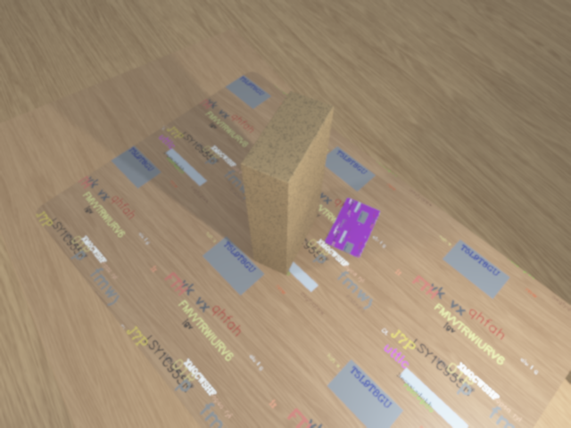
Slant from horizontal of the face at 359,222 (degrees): 0
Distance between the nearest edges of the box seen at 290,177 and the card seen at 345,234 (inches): 1.0
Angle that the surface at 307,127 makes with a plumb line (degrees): 90
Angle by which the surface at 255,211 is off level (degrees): 90
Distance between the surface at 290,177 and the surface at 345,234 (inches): 9.7
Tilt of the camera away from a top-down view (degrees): 30
